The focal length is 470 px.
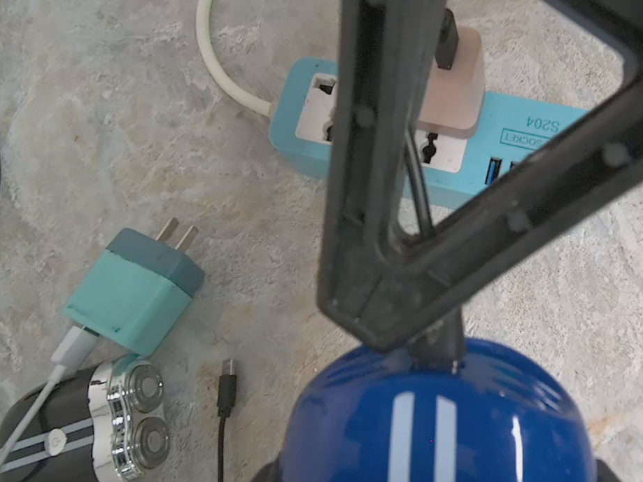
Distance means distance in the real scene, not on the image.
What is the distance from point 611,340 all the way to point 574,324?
17 mm

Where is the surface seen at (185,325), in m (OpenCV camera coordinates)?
(-0.063, 0.038, 0.261)

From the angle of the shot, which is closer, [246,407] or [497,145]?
[497,145]

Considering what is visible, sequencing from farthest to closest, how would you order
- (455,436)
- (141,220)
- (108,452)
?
(141,220)
(108,452)
(455,436)

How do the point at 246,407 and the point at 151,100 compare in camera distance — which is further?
the point at 151,100

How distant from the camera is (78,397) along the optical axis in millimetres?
239

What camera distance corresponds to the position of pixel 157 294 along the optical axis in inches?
9.58

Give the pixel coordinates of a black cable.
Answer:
(417, 177)

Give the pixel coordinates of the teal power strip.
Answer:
(529, 129)

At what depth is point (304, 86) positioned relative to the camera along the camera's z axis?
23.3 cm

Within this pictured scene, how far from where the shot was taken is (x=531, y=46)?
0.749 feet

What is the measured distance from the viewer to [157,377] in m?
0.250

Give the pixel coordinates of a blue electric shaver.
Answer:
[434,469]

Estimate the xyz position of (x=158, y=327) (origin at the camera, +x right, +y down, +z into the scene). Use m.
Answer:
(-0.071, 0.036, 0.248)

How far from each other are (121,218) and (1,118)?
106mm

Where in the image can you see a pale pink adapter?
[459, 75]

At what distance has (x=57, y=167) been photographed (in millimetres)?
307

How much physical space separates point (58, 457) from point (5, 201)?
145mm

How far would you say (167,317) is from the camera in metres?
0.249

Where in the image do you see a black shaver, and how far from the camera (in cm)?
(78, 439), 23.6 cm

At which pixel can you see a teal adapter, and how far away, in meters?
(128,294), 0.243 meters

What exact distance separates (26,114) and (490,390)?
0.331 m

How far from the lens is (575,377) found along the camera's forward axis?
0.194 metres
